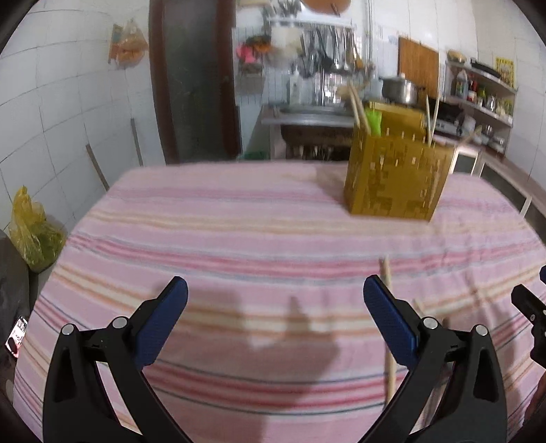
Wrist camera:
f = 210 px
**Question:** closest to cam between the yellow-brown utensil holder at (395, 174) and the wooden chopstick at (391, 378)? Use a full sentence.
**Answer:** From the camera's viewpoint, the closer of the yellow-brown utensil holder at (395, 174) and the wooden chopstick at (391, 378) is the wooden chopstick.

**Question:** From this vantage point, how far off is the surface at (170, 56)? Tell me briefly.
**Answer:** From the lens, the surface at (170, 56) is about 1077mm away.

**Question:** please estimate depth for the pink striped tablecloth at (222, 233)
Use a full sentence.
**Answer:** In camera coordinates, the pink striped tablecloth at (222, 233) has a depth of 277mm.

**Question:** I need to know which of the surface at (403, 82) and the surface at (423, 104) is farther from the camera. Use a full sentence.
**Answer:** From the camera's viewpoint, the farther of the surface at (403, 82) and the surface at (423, 104) is the surface at (423, 104).

**Question:** So how far away from us is the surface at (161, 375) in this picture? Use a full sentence.
**Answer:** Relative to the camera, the surface at (161, 375) sits at a depth of 131mm.

**Question:** How far back from the lens is the surface at (301, 317)? Use a full sentence.
**Answer:** Relative to the camera, the surface at (301, 317) sits at a depth of 187mm.

